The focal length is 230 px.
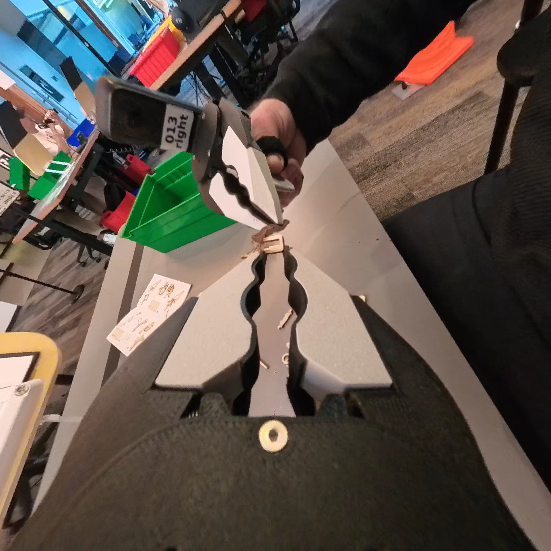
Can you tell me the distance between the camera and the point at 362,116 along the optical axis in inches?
57.70

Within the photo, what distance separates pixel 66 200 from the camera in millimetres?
1970

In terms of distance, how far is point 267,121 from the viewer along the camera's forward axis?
215 mm

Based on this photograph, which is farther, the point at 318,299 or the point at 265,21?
the point at 265,21

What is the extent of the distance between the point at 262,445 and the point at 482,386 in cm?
24.1

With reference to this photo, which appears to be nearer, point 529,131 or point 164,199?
point 529,131

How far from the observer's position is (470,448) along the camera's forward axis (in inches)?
1.99

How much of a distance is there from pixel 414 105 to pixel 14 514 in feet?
11.053

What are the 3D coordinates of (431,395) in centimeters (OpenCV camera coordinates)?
(4.1, 3.1, 6.0)

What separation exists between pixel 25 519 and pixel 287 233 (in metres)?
2.448

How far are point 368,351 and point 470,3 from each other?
0.396 meters

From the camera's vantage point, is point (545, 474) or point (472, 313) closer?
point (545, 474)

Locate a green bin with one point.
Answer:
(176, 205)

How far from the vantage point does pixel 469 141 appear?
3.362ft

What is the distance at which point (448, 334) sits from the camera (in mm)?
225

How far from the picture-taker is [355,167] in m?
1.303

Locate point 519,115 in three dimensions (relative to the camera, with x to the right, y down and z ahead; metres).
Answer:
(0.183, -0.120, 0.173)

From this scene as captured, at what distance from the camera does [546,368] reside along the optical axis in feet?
0.603
